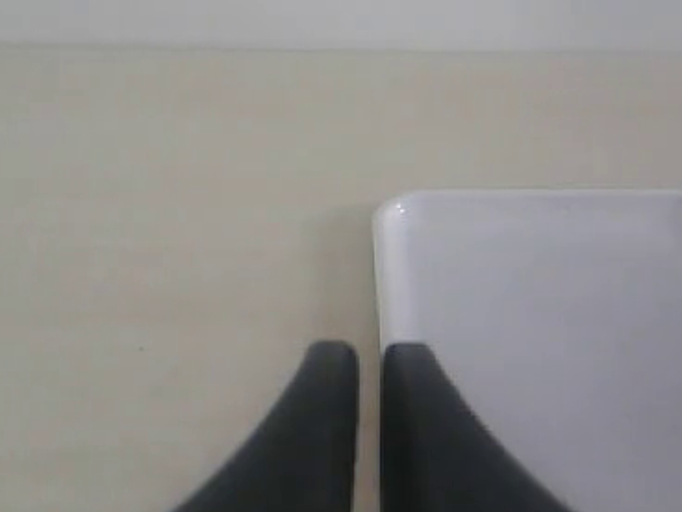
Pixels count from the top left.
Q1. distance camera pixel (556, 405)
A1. 371 mm

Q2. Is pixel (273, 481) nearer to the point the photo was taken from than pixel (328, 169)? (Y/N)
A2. Y

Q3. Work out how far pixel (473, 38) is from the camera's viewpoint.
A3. 635 mm

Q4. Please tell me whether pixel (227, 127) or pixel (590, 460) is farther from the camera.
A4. pixel (227, 127)

